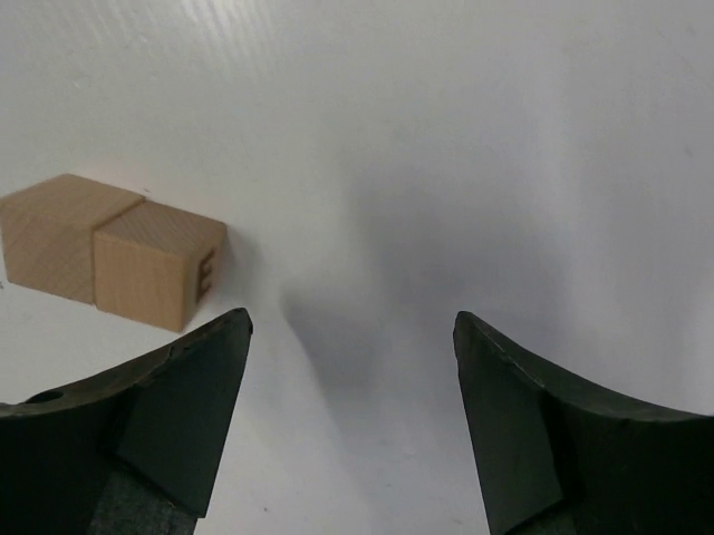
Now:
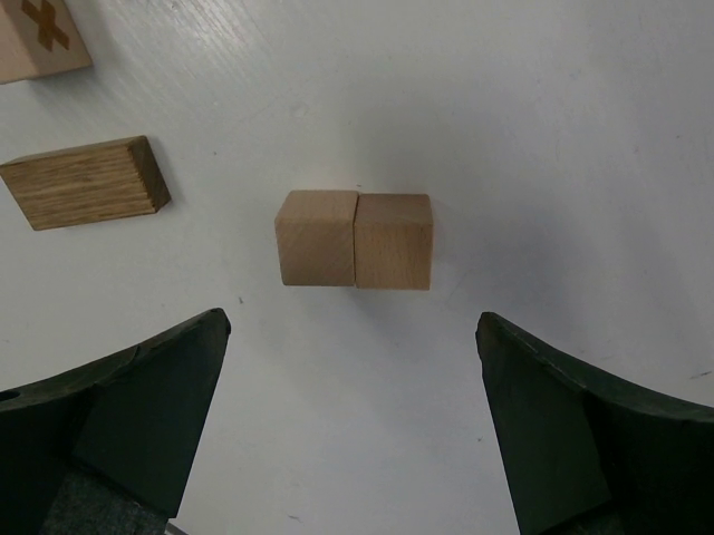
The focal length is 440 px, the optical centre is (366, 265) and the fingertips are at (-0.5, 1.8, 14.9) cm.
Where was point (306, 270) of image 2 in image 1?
[35, 270]
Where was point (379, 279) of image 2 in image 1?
[123, 305]
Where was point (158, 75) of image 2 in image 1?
out of view
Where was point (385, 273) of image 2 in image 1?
[129, 300]
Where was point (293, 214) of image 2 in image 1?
[25, 201]
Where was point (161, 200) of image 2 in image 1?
out of view
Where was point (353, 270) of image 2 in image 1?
[92, 286]
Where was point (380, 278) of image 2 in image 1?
[124, 304]
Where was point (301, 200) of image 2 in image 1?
[61, 187]
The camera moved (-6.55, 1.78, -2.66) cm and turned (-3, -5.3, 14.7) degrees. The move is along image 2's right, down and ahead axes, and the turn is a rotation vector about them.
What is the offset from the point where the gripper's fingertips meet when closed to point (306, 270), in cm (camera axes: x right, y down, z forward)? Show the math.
Same point in image 1: (35, 270)
Lens distortion: small
Corrected for the turn = (35, 270) rotated by (3, 5.3, -14.7) degrees = (104, 321)
Shift in x = 104 − 306 = -202 px
Pixels from centre = 104 − 366 = -262 px
Depth = (focal length × move right − pixels from centre × move ahead) ÷ shift = (440 × (-6.55) − (-262) × (-2.66)) ÷ (-202) = (-2882 − 696.92) ÷ (-202) = -3578.92 ÷ (-202) = 17.7 cm
Right of the camera = (x − centre x) × depth ÷ focal length = (306 − 366) × 17.7 ÷ 440 = -2.4 cm
Down from the camera = (y − centre y) × depth ÷ focal length = (270 − 265) × 17.7 ÷ 440 = 0.2 cm
From the fingertips = (right, down, depth) − fingertips = (-2.4, 0.2, 17.7) − (-0.5, 1.8, 14.9) = (-1.9, -1.6, 2.8) cm
Between the fingers? no
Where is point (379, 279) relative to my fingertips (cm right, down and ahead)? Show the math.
Same point in image 1: (123, 305)
Lens distortion: small
Corrected for the turn = (123, 305) rotated by (3, 5.3, -14.7) degrees = (189, 333)
Shift in x = 189 − 379 = -190 px
Pixels from centre = 189 − 366 = -177 px
Depth = (focal length × move right − pixels from centre × move ahead) ÷ shift = (440 × (-6.55) − (-177) × (-2.66)) ÷ (-190) = (-2882 − 470.82) ÷ (-190) = -3352.82 ÷ (-190) = 17.6 cm
Right of the camera = (x − centre x) × depth ÷ focal length = (379 − 366) × 17.6 ÷ 440 = 0.5 cm
Down from the camera = (y − centre y) × depth ÷ focal length = (279 − 265) × 17.6 ÷ 440 = 0.6 cm
From the fingertips = (right, down, depth) − fingertips = (0.5, 0.6, 17.6) − (-0.5, 1.8, 14.9) = (1.0, -1.2, 2.7) cm
Between the fingers? no
